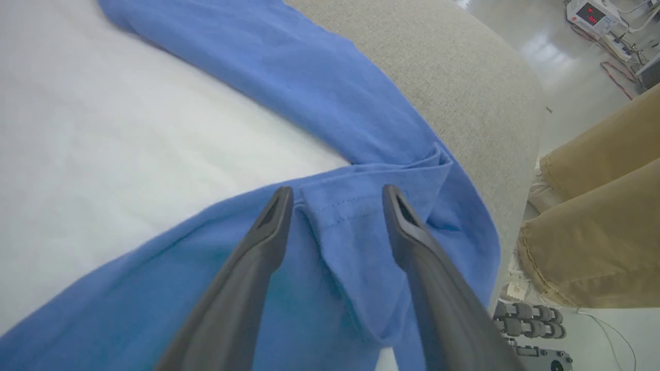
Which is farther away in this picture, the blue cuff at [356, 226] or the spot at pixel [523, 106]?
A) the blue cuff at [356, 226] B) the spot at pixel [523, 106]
B)
